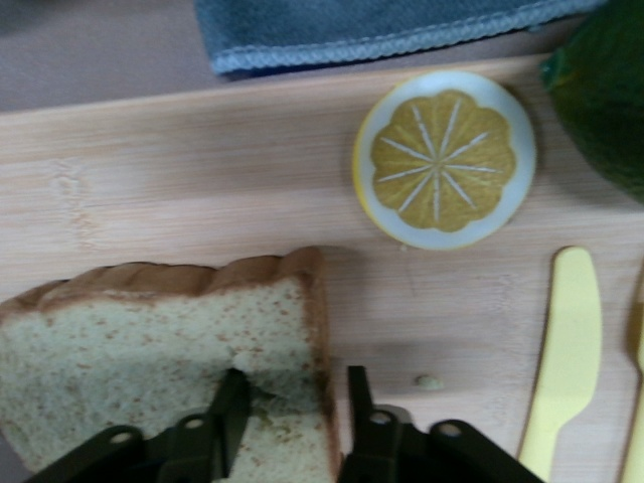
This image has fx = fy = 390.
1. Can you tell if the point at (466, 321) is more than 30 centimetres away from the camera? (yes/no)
No.
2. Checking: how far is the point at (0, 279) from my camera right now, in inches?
Looks like 6.4 inches.
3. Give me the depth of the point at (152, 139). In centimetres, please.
About 13.5 centimetres.
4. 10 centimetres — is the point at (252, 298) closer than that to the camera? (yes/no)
No.
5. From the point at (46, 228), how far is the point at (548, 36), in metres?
Looks like 0.194 metres.
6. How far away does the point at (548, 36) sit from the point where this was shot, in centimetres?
Looks like 12.5 centimetres.
